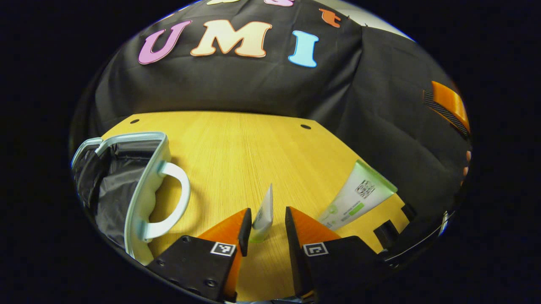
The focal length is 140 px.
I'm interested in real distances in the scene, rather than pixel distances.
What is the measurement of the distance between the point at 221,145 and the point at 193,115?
29.4 cm

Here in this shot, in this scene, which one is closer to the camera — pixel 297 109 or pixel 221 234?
pixel 221 234

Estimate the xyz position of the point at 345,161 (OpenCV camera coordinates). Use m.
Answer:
(0.260, 0.029, 0.418)

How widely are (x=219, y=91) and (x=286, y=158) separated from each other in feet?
1.533

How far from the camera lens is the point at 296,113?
2.313ft

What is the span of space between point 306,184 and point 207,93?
586 mm

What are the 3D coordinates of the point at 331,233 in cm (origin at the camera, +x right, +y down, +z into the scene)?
(4.8, 7.0, 8.1)

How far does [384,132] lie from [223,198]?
31.69 inches

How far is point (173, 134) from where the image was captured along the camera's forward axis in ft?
1.143

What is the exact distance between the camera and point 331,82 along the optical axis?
59.9 cm

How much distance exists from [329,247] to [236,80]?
2.193 ft

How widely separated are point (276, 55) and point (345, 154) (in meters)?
0.584

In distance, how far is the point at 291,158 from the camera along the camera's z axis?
0.369 metres

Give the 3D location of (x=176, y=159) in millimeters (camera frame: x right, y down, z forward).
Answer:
(-223, 14, 263)

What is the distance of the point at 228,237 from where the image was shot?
0.261ft

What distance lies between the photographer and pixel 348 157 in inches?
17.91

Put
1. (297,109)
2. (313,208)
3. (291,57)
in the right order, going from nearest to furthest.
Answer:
(313,208)
(291,57)
(297,109)

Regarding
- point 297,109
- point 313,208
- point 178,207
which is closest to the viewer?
point 178,207

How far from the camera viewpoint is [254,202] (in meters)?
0.224

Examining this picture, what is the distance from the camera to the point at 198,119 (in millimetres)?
468

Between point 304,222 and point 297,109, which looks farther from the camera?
point 297,109

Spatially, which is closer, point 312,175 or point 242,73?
point 312,175

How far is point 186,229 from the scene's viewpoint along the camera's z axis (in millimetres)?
141
